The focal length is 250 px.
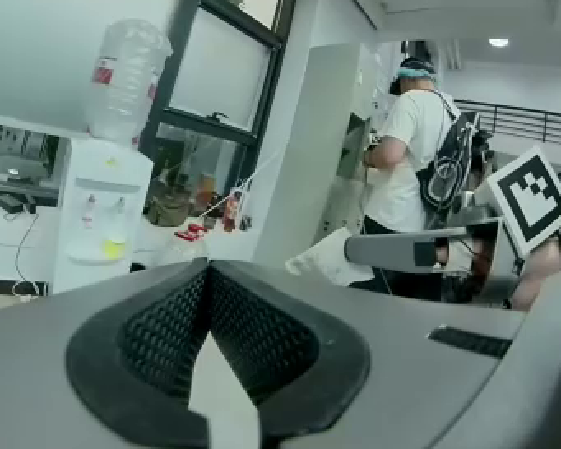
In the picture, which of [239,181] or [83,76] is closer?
[83,76]

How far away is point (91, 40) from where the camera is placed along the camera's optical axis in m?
0.798

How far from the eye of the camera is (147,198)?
4.894 feet

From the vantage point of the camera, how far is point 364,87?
159.2 cm

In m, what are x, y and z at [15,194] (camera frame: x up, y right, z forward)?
(0.044, -1.342, 0.837)

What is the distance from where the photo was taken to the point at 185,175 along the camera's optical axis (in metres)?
1.717

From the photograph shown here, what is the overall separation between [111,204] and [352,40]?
2.604 metres

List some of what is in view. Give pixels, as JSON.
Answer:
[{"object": "water dispenser", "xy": [97, 229]}]

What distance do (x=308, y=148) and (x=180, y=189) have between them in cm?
98.4

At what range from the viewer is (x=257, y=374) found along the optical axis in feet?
0.314

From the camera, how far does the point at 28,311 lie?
0.182 feet

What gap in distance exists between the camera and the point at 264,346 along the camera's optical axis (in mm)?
93

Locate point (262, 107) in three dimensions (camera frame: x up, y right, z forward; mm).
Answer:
(932, -114, 1870)

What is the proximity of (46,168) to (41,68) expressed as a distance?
0.615m

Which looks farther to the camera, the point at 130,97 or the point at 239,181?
the point at 239,181

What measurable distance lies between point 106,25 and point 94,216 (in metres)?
1.080

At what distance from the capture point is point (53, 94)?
2.614 ft

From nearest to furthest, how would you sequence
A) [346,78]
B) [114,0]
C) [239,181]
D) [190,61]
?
[114,0]
[190,61]
[346,78]
[239,181]
